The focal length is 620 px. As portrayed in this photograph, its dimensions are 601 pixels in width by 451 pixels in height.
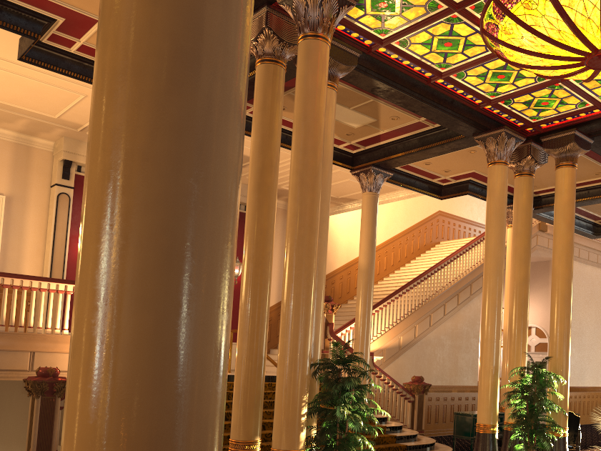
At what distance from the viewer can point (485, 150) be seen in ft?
35.5

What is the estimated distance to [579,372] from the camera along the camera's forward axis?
66.8 ft

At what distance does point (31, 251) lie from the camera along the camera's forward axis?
13.9m

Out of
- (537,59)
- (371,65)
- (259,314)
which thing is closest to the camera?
(259,314)

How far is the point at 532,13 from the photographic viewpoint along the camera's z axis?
23.6 ft

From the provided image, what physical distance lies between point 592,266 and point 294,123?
718 inches

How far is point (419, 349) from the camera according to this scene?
15.4m

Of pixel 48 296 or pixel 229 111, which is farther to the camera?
pixel 48 296

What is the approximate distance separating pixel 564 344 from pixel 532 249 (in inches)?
391

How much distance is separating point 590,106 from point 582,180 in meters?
4.21

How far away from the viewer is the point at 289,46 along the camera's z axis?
7867mm

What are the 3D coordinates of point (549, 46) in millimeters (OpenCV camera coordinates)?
(2945, -2116, 7531)

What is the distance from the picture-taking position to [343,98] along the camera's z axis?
10.7 m

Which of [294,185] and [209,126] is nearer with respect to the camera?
[209,126]

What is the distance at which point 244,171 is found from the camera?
15.6m

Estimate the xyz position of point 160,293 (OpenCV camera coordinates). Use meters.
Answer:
(-0.29, 0.14, 1.34)

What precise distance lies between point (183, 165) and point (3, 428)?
53.6 ft

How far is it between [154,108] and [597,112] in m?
10.5

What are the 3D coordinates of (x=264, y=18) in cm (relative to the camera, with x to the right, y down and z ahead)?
(-41, -234, 766)

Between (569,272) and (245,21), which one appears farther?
(569,272)

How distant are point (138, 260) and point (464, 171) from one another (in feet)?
43.3

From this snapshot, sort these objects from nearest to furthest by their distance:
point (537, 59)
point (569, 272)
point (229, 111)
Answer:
point (229, 111) < point (537, 59) < point (569, 272)

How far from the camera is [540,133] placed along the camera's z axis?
1123cm
